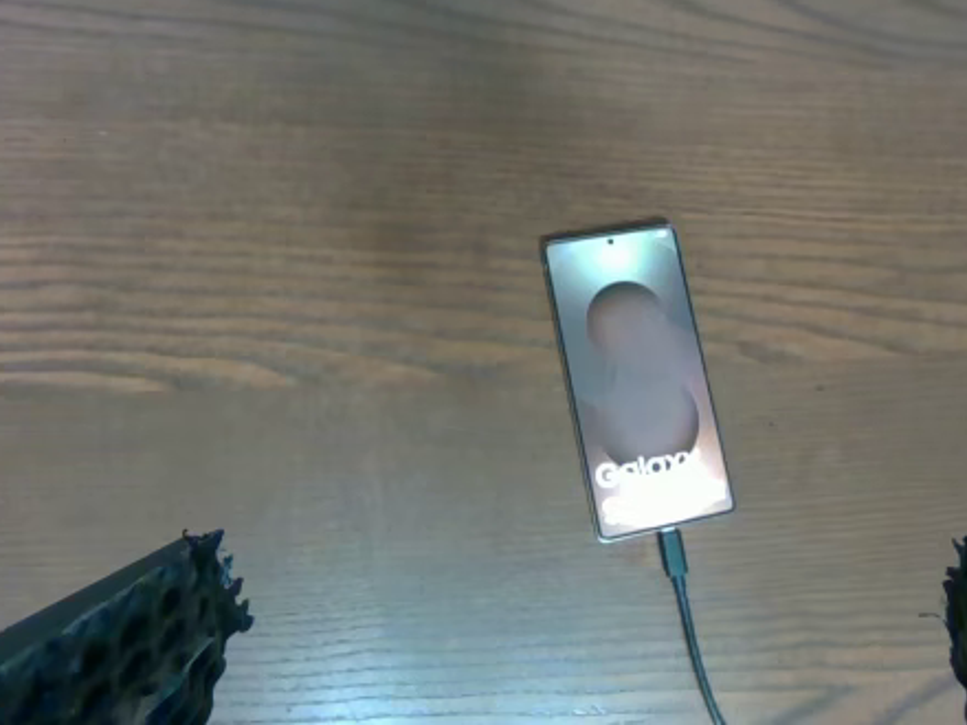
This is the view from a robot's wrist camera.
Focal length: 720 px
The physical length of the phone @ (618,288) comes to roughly 0.163 m.
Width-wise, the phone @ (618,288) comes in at 0.075 m.
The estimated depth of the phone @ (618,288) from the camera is 0.391 m.
